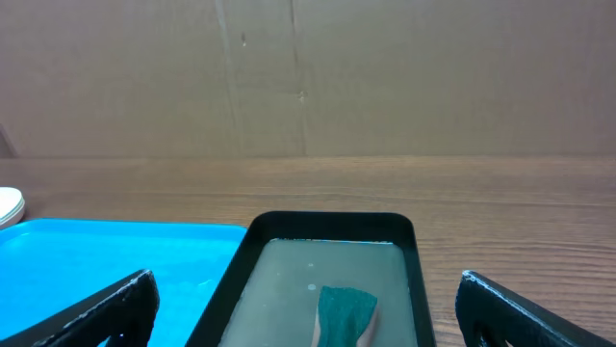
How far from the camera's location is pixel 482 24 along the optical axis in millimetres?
492

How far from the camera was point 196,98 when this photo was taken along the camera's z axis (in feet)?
2.114

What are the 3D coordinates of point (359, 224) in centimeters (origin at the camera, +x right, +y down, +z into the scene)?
(6.5, 6.2, 37.7)

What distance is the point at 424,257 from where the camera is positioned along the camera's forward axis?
1.166ft

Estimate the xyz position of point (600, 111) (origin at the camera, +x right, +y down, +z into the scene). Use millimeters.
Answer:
(486, -100, 510)

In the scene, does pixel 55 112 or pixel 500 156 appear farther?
pixel 55 112

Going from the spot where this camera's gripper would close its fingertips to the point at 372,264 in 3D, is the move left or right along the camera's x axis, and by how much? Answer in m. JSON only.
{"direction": "right", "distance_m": 0.076}

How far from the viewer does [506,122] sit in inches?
21.50

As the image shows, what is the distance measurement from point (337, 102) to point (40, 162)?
757 mm

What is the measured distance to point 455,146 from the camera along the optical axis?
0.581 metres

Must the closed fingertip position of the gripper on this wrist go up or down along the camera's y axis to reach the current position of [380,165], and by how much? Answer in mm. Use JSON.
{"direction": "up", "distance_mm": 48}

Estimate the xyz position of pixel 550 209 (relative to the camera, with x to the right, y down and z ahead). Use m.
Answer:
(0.326, 0.050, 0.411)

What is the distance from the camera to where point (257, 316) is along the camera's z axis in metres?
0.302

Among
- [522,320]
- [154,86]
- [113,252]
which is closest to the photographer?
[522,320]

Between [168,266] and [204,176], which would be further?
[204,176]

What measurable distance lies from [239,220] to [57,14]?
592mm

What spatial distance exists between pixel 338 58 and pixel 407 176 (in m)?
0.242

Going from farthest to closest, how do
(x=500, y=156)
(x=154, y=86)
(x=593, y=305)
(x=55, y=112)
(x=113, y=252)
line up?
(x=55, y=112) > (x=154, y=86) > (x=500, y=156) > (x=113, y=252) > (x=593, y=305)

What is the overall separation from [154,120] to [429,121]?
1.880 ft

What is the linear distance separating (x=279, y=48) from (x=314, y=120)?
0.148 meters

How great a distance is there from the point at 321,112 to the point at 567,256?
422 millimetres

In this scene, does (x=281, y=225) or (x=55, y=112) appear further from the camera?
(x=55, y=112)

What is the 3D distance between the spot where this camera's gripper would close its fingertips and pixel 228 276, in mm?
241

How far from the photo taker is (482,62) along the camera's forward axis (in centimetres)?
51.4

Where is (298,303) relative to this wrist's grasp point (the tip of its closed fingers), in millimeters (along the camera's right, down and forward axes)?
(-6, 96, 217)

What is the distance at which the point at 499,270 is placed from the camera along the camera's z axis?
32.7 centimetres

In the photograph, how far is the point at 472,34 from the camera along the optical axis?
0.501m
